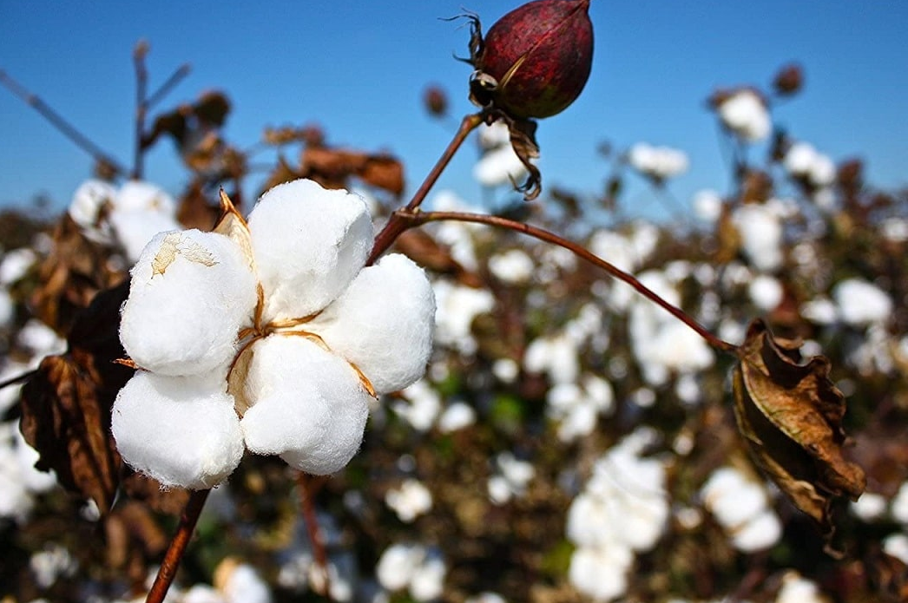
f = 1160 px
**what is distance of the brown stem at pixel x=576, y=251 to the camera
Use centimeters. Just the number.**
24.2

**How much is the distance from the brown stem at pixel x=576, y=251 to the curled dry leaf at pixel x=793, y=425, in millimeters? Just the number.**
60

